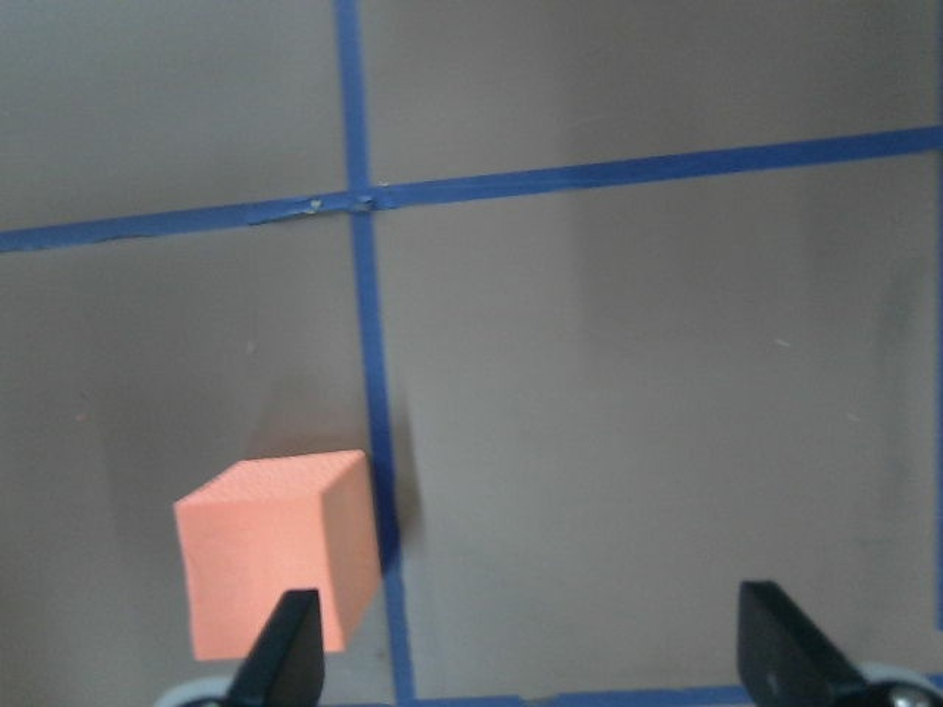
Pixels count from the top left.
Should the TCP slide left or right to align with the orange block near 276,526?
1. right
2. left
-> 2.
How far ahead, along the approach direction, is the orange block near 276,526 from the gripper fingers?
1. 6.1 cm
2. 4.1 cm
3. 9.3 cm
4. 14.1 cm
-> 3.
